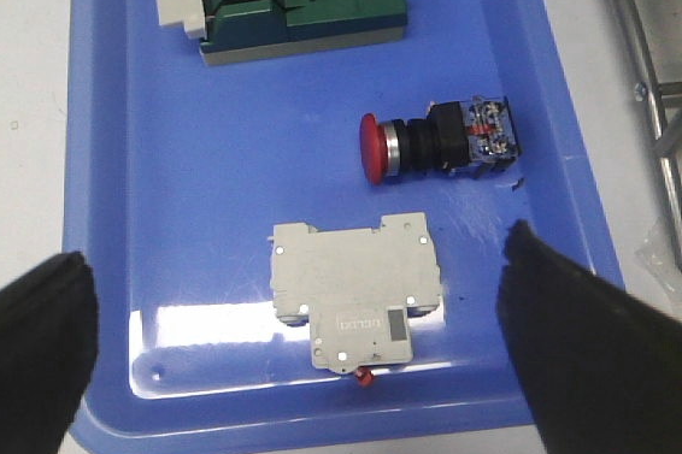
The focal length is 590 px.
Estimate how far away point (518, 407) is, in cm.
25.6
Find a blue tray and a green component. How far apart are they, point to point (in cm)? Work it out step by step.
Blue tray: pixel (193, 157), depth ≈ 33.6 cm
Green component: pixel (260, 0), depth ≈ 31.3 cm
Difference in the image plane ≈ 9.2 cm
Depth difference = 33.6 − 31.3 = 2.3 cm
Total distance = √(difference in the image plane² + depth difference²) = √(9.2² + 2.3²) = 9.5 cm
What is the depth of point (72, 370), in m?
0.097
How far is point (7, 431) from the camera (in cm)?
7.8
